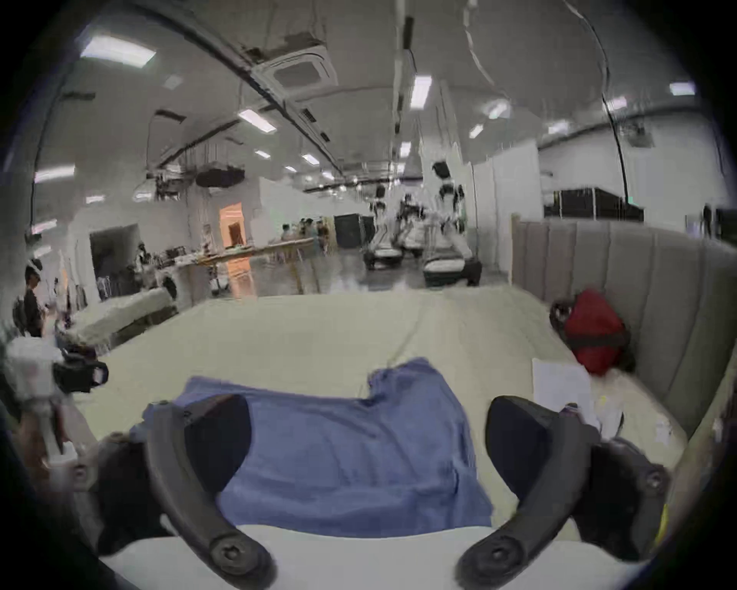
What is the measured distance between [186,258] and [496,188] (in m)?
4.440

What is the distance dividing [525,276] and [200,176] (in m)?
7.876

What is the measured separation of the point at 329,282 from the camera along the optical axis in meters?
3.574

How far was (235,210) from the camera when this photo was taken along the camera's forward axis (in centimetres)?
642.3

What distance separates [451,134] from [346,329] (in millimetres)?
6390

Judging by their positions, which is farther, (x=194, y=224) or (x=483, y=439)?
(x=194, y=224)

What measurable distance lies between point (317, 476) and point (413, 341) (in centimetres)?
45.0

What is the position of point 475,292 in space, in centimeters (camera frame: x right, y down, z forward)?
(51.6, -1.4, 97.3)

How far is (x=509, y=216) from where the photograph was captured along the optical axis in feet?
8.179

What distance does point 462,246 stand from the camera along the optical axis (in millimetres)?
2393

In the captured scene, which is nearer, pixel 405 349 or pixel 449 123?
pixel 405 349

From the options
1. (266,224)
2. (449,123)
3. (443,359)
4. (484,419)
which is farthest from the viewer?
(449,123)

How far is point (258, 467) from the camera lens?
0.246 meters

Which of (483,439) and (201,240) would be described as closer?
(483,439)

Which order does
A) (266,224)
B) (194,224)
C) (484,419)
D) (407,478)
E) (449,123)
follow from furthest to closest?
(194,224) > (449,123) > (266,224) > (484,419) > (407,478)

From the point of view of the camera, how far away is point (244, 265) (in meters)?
6.714

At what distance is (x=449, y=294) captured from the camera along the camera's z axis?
0.996m

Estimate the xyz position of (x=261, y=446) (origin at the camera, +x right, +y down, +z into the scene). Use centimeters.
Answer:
(-18.3, 26.0, 28.6)

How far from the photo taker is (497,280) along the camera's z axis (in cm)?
263.9

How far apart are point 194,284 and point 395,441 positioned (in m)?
3.083

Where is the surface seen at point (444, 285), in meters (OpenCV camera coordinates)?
(0.892, -0.116, 2.451)

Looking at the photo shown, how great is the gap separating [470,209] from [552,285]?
3.716m

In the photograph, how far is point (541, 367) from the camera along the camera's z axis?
0.397m
